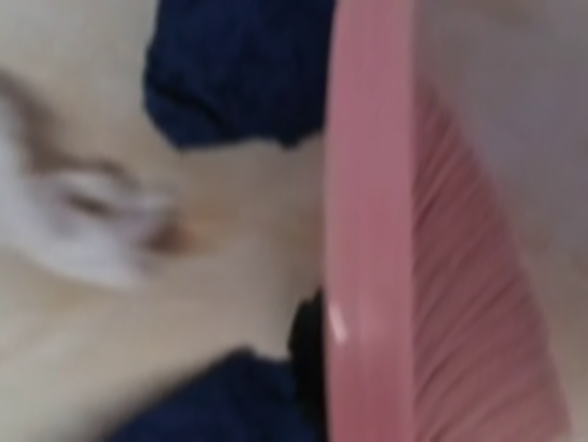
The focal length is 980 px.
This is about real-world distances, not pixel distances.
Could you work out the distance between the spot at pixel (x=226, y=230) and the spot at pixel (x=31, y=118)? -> Straight line: 0.046 m.
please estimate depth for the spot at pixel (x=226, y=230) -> The spot at pixel (x=226, y=230) sits about 0.205 m away.
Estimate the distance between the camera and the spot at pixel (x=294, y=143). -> Approximately 0.204 m.
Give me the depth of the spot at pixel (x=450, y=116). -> Roughly 0.211 m.
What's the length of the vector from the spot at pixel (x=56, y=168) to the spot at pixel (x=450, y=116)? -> 0.084 m or so.
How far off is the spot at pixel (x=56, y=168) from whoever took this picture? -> About 0.199 m from the camera.
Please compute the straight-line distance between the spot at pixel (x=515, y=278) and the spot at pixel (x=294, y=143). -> 0.058 m
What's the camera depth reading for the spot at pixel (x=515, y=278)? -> About 0.214 m.
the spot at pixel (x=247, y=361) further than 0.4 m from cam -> No
